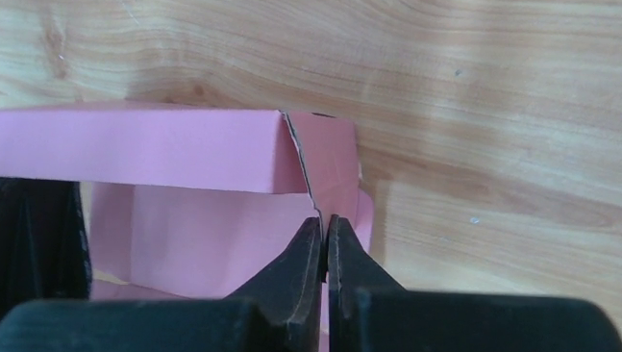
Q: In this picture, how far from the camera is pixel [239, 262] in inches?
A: Approx. 8.8 in.
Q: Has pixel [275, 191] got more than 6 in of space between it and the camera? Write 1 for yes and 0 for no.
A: 0
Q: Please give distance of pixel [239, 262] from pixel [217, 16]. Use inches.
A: Approx. 4.9 in.
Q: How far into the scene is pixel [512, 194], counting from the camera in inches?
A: Approx. 6.8 in.
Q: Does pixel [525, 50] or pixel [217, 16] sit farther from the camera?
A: Pixel [217, 16].
